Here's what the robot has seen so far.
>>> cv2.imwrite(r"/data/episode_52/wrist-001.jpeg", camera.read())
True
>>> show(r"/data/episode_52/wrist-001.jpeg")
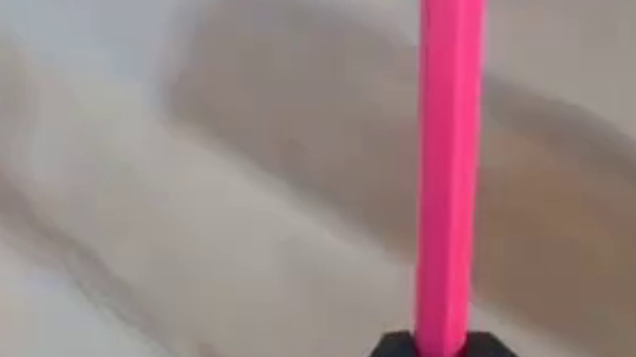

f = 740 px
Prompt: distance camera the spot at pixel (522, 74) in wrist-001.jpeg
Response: 153 millimetres.

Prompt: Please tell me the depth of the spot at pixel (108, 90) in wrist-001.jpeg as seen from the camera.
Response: 184 millimetres.

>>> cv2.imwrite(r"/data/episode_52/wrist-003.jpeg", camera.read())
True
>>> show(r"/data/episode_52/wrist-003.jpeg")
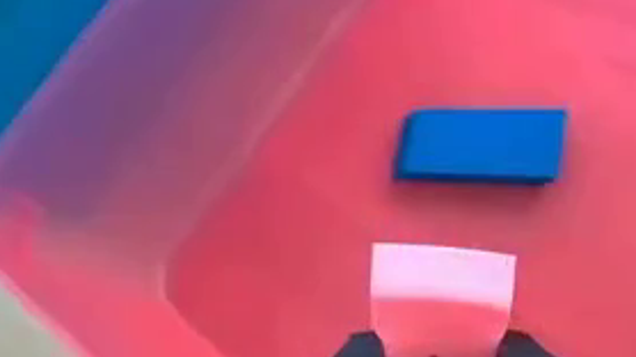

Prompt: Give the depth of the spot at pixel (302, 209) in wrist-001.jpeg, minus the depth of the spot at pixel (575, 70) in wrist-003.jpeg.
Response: -46 millimetres.

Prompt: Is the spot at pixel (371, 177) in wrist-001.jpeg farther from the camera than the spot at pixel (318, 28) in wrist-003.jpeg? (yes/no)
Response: No.

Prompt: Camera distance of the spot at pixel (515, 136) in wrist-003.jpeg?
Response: 203 millimetres.

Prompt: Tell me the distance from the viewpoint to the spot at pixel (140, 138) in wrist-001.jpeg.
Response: 182 millimetres.

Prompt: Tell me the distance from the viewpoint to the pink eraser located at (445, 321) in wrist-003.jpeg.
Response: 96 millimetres.

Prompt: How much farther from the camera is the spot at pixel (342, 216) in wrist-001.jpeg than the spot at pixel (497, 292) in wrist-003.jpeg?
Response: 71 millimetres.

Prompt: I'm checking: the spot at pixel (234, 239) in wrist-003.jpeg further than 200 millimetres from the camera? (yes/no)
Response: Yes.

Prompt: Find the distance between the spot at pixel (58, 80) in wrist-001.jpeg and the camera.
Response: 188 millimetres.

